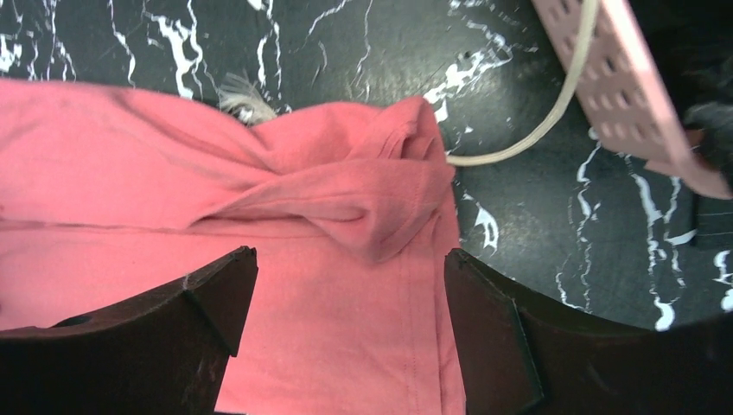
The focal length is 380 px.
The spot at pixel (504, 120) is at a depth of 0.208 m.
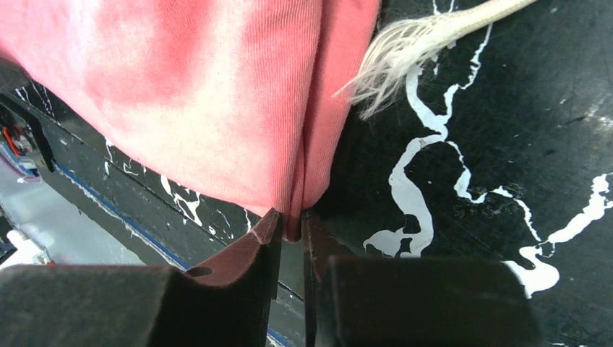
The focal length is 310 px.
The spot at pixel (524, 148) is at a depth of 0.090 m.
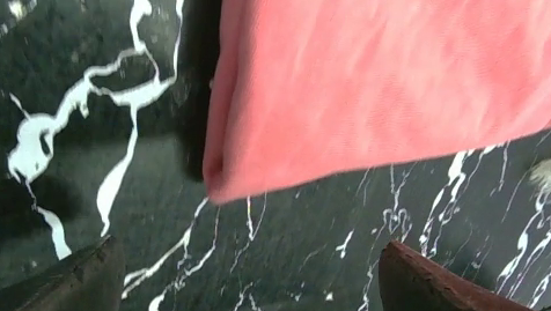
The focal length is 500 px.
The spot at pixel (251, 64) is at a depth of 0.139 m.
